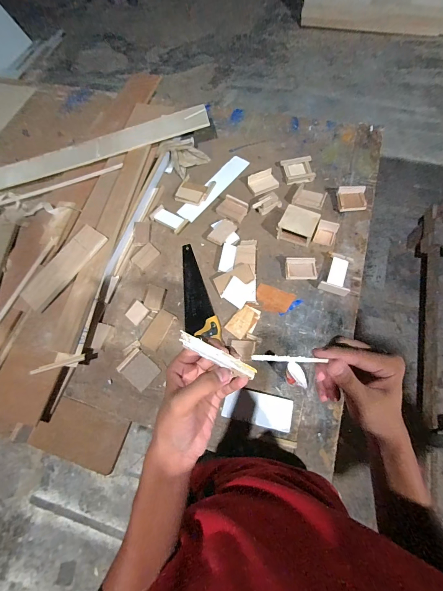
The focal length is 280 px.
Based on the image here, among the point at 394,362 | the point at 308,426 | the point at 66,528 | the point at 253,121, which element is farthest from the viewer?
the point at 66,528

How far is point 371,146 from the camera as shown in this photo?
1.016m

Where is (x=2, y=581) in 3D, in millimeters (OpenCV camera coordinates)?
(-946, 1235, 1224)

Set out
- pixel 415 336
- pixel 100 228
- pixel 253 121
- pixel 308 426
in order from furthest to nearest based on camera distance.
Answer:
1. pixel 415 336
2. pixel 253 121
3. pixel 100 228
4. pixel 308 426

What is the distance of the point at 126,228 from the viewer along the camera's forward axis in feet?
3.054

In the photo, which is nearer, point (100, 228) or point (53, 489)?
point (100, 228)

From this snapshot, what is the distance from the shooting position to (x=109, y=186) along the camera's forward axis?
981 mm

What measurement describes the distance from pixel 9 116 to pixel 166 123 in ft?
2.353

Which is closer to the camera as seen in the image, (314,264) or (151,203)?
(314,264)

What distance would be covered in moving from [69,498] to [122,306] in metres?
1.132

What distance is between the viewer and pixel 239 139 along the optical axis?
3.596 feet

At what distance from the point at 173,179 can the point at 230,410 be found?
0.801 m

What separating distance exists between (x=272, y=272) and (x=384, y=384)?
1.926 feet

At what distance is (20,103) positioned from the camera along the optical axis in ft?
4.055

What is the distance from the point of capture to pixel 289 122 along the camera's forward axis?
110.4cm

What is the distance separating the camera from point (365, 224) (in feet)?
2.926

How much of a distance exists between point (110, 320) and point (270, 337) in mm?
469

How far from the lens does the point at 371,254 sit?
1.819m

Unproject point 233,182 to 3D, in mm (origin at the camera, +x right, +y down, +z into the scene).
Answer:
(45, -409, 1026)

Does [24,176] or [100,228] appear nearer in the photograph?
[100,228]

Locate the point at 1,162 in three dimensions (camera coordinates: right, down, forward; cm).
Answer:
(-86.5, -52.2, 111.4)

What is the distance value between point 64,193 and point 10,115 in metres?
0.555

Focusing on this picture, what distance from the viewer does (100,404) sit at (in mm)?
748
